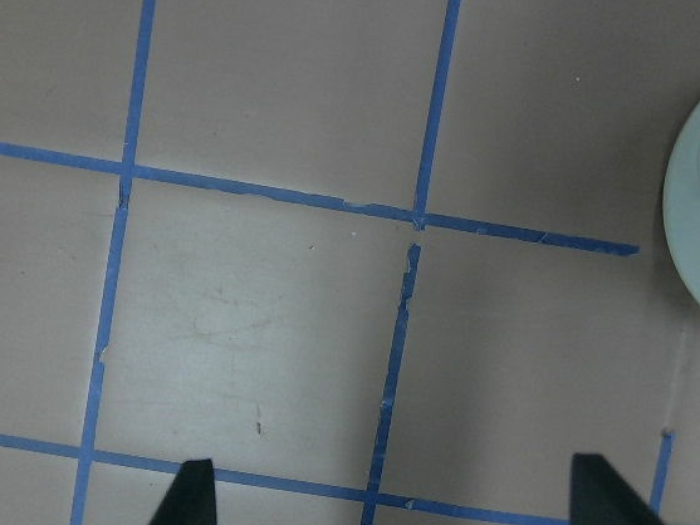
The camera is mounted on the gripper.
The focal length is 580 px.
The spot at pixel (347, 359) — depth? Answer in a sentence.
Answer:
The depth is 48.0 centimetres.
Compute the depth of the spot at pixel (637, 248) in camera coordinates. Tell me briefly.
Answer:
Estimated at 48.1 centimetres.
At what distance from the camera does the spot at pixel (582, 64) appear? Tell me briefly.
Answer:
47.0 centimetres or so.
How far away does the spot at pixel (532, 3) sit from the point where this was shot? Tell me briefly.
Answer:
46.6 centimetres, roughly.
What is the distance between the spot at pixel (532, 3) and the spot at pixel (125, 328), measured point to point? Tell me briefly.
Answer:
Roughly 42.0 centimetres in a straight line.
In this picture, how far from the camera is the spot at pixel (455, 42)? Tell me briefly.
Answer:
Roughly 46.6 centimetres from the viewpoint.
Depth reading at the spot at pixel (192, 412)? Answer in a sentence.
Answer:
The spot at pixel (192, 412) sits about 47.9 centimetres away.
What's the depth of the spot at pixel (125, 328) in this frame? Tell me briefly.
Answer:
47.3 centimetres or so.
